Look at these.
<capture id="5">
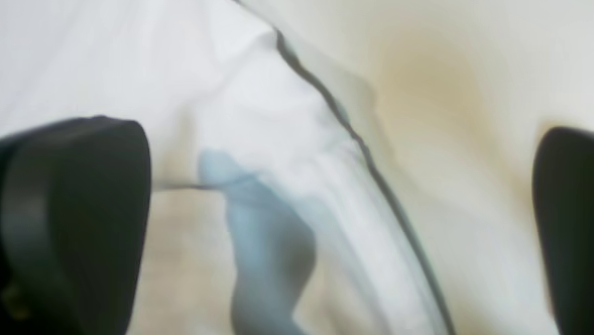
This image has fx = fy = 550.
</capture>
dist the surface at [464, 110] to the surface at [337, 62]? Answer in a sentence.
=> The distance from the surface at [464, 110] to the surface at [337, 62] is 4.0 cm.
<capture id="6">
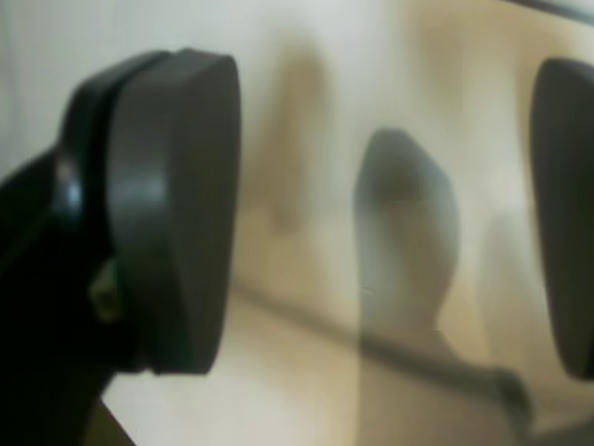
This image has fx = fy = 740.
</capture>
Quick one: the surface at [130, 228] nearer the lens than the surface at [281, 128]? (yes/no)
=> Yes.
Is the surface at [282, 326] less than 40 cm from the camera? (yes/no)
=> Yes.
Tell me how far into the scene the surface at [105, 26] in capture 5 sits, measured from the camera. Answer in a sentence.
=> The image puts the surface at [105, 26] in capture 5 at a depth of 20.7 cm.
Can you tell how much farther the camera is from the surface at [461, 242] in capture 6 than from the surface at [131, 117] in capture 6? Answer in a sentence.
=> Along the optical axis, the surface at [461, 242] in capture 6 is offset behind the surface at [131, 117] in capture 6 by 6.3 cm.
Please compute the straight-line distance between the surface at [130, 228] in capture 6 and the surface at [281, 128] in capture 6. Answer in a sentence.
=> The real-world distance between the surface at [130, 228] in capture 6 and the surface at [281, 128] in capture 6 is approximately 10.8 cm.
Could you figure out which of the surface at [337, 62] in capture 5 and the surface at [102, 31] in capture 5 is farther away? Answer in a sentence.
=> Between the surface at [337, 62] in capture 5 and the surface at [102, 31] in capture 5, the object deeper in the scene is the surface at [102, 31] in capture 5.
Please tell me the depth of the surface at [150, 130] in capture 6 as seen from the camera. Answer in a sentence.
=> The range from the camera to the surface at [150, 130] in capture 6 is 8.7 cm.
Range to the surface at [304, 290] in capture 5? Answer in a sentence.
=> Measured from the camera, the surface at [304, 290] in capture 5 is 15.8 cm away.
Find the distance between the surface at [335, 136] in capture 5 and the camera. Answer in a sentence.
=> Seen from the camera, the surface at [335, 136] in capture 5 lies at a depth of 15.3 cm.
